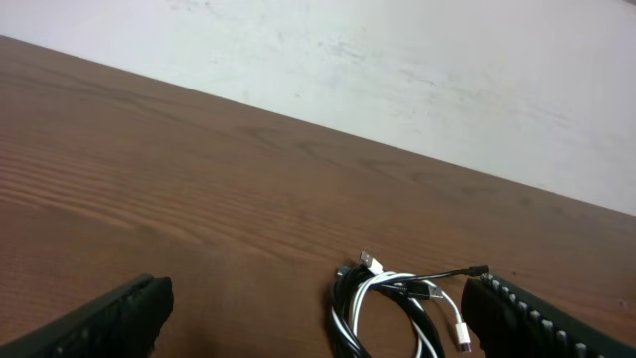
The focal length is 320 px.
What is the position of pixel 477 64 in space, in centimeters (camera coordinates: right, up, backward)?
(27.0, 19.8, -55.1)

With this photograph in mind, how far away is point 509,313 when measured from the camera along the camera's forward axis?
0.079 meters

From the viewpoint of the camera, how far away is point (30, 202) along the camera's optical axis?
28.0cm

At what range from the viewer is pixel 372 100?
1.909ft

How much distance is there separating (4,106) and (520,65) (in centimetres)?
74.6

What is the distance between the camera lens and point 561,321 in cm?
6.6

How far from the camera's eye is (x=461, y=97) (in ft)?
1.906

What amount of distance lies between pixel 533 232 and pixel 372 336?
0.400m

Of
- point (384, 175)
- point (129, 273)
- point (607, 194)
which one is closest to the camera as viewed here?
point (129, 273)

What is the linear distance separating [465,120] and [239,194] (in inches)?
17.65

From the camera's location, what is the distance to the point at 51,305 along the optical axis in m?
0.219

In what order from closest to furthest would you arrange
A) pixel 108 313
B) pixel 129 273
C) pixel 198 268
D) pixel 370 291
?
1. pixel 108 313
2. pixel 129 273
3. pixel 198 268
4. pixel 370 291

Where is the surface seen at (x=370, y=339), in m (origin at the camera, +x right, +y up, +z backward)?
(0.042, -0.137, -0.274)

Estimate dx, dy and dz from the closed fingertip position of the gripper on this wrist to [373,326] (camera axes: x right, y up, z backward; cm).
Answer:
(4.8, -9.7, -19.0)

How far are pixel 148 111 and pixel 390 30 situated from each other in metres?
0.393

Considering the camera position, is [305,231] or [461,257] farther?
[461,257]

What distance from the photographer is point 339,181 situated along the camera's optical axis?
471 mm

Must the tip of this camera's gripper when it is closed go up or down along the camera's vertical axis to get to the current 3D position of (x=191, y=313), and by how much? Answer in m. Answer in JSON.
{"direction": "down", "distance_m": 0.069}

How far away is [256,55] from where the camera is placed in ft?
1.767

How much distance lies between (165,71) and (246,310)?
1.510 ft

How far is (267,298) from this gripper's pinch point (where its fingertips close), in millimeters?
199

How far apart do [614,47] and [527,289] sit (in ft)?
1.493

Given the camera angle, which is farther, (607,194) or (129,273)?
(607,194)

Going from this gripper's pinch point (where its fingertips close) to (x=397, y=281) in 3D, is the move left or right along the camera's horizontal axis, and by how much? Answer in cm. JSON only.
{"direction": "right", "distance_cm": 7.6}

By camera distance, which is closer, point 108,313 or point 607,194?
point 108,313

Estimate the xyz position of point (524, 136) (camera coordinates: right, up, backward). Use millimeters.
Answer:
(394, 82, -620)

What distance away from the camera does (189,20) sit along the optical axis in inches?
20.05
